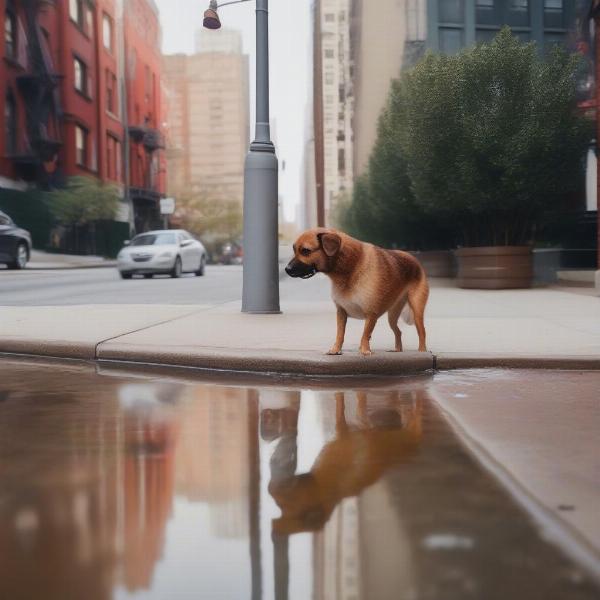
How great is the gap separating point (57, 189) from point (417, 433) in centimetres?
4202

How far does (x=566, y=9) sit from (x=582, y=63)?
28.4 m

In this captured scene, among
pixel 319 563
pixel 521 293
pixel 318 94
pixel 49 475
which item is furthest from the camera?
pixel 318 94

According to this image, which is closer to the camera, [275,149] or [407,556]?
[407,556]

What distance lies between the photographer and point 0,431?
4.09 m

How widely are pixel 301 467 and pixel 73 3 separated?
4861 centimetres

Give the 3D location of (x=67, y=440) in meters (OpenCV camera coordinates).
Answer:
(-1.14, 0.69, 3.90)

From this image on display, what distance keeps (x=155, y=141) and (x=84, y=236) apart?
1454 cm

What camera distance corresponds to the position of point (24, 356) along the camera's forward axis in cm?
724

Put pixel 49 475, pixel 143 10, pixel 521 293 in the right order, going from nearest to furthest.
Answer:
1. pixel 49 475
2. pixel 521 293
3. pixel 143 10

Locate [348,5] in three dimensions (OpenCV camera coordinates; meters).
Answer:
(4.84, -29.41, 79.56)

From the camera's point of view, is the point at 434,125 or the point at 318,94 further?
the point at 318,94

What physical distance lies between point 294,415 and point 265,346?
2.13m

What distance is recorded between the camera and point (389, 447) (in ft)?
12.2

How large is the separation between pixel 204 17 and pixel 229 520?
11402 mm

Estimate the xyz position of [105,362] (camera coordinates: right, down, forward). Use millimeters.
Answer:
(-1640, 527, 6719)

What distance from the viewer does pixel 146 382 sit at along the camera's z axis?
5.70 meters

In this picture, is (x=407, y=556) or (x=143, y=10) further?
(x=143, y=10)

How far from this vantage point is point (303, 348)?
21.2 ft

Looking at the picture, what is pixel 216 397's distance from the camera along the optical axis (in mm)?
5074

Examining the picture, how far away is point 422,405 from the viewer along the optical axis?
4.75 metres

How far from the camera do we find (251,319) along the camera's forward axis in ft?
29.3

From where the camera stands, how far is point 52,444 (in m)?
3.82
